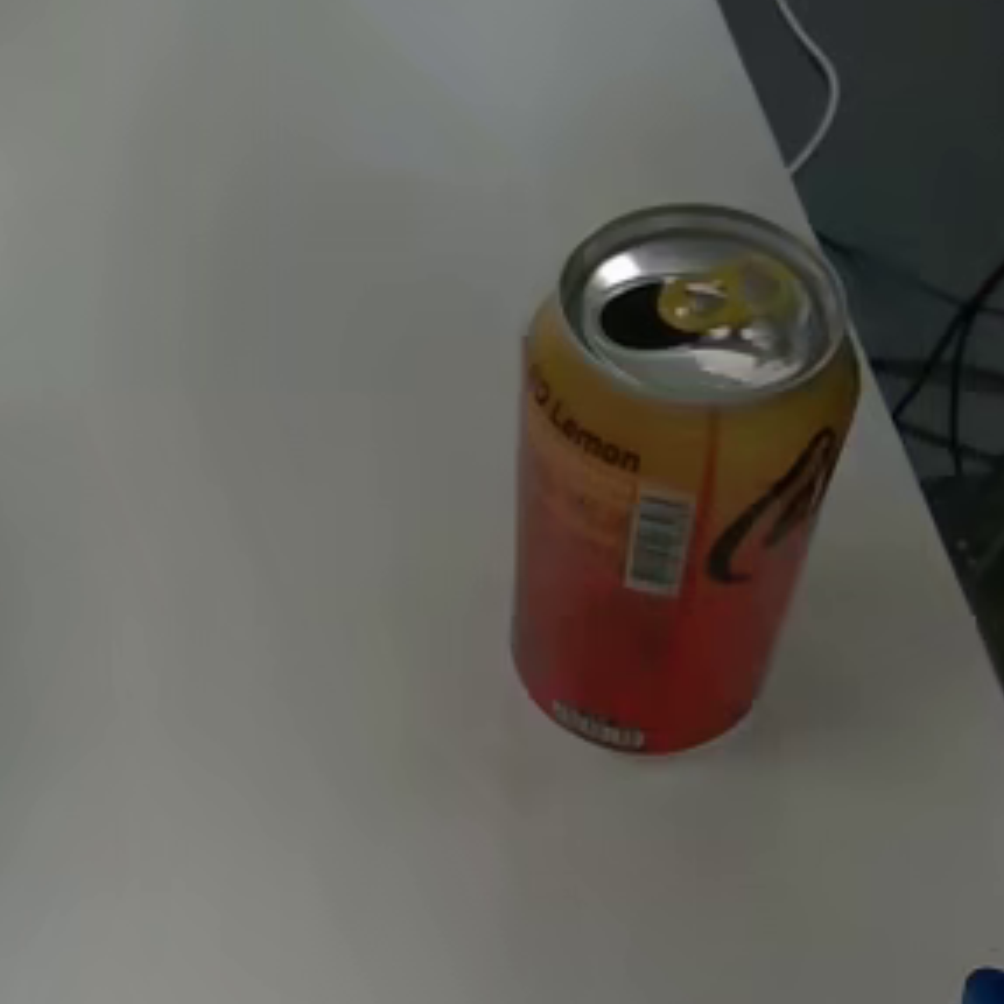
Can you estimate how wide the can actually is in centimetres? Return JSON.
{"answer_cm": 6.0}
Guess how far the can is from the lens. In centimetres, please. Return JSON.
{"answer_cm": 24.6}
